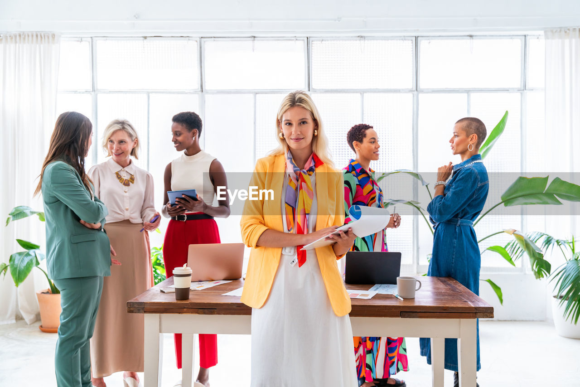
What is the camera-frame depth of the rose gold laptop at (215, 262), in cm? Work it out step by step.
Opposite edges: (187, 263), (243, 261)
True size parallel to the image plane ≈ 30.0 cm
Size in the image = sqrt((243 - 187)^2 + (263 - 261)^2) = 56 px
Focal length ≈ 430 px
Depth = focal length * true size / size in the image = 430 * 30.0 / 56 = 230.4 cm
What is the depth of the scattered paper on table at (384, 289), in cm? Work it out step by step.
Opposite edges: (369, 289), (397, 290)
True size parallel to the image plane ≈ 14.0 cm
Size in the image = sqrt((397 - 369)^2 + (290 - 289)^2) = 28 px
Depth = focal length * true size / size in the image = 430 * 14.0 / 28 = 215.0 cm
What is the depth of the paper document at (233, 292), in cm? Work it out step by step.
Opposite edges: (222, 295), (243, 287)
True size parallel to the image plane ≈ 10.5 cm
Size in the image = sqrt((243 - 222)^2 + (295 - 287)^2) = 22 px
Depth = focal length * true size / size in the image = 430 * 10.5 / 22 = 205.2 cm
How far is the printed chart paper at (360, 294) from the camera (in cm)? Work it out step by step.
Opposite edges: (347, 291), (377, 292)
True size parallel to the image plane ≈ 14.2 cm
Size in the image = sqrt((377 - 347)^2 + (292 - 291)^2) = 30 px
Depth = focal length * true size / size in the image = 430 * 14.2 / 30 = 203.5 cm
